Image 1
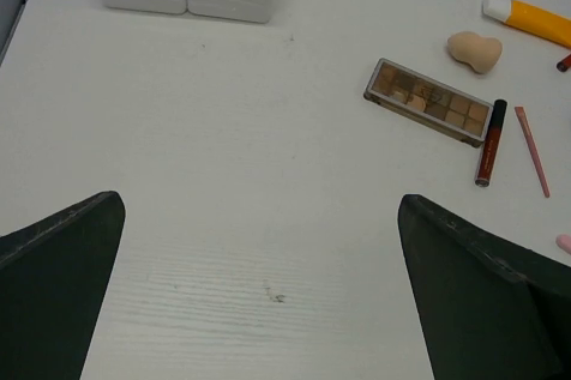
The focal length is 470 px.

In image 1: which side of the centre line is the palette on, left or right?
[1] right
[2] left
[1] right
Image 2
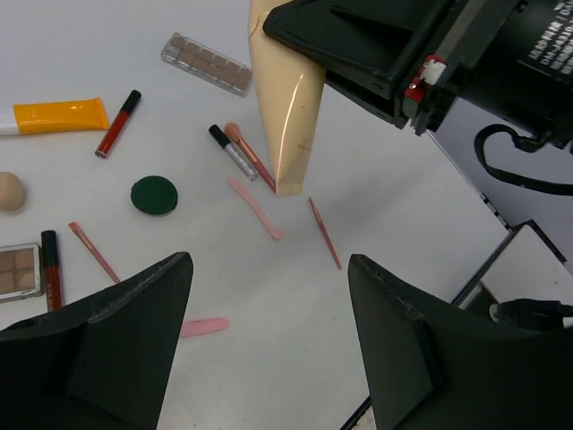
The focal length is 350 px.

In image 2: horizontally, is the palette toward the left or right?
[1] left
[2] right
[1] left
